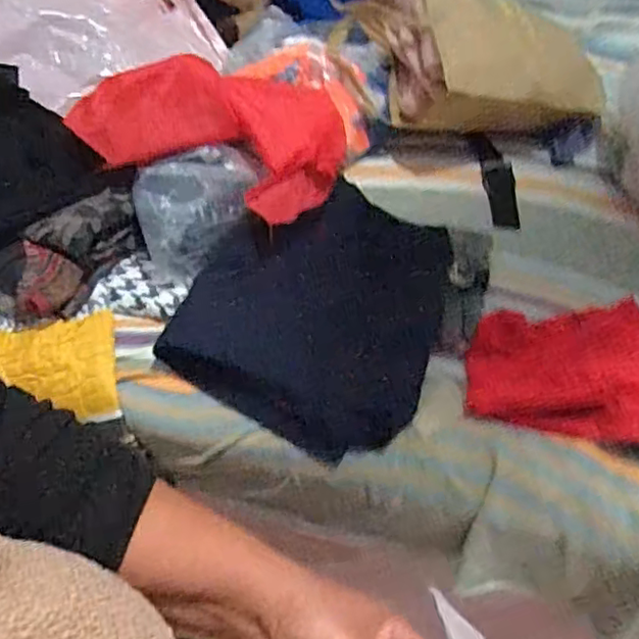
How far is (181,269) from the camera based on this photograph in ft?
2.676

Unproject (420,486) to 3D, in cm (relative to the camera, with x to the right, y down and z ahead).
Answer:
(11.0, 18.3, 70.2)

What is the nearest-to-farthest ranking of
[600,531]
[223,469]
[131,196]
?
[600,531] < [223,469] < [131,196]

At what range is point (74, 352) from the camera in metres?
0.791

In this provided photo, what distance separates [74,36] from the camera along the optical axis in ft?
3.277

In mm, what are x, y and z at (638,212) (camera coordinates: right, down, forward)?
(465, -155, 931)

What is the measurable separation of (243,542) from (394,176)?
769mm

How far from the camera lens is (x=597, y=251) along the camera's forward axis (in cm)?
90.7

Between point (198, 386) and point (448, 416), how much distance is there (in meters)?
0.295

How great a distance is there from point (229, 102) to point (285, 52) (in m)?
0.178

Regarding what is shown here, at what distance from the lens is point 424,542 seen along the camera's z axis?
0.750m

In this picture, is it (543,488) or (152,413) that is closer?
(543,488)

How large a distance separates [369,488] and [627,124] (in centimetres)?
72.4

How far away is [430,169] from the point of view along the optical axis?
1.045 metres

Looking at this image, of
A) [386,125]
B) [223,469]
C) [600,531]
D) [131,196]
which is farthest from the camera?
[386,125]

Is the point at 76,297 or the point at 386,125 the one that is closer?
the point at 76,297

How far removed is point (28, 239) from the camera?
0.823 m

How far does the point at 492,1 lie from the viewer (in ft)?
3.446

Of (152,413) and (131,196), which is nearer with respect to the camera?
(152,413)

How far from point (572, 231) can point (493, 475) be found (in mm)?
441

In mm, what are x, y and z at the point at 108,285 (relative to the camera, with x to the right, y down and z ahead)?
(-277, -45, 842)

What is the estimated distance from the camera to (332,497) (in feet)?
2.430

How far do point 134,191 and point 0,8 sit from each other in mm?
422
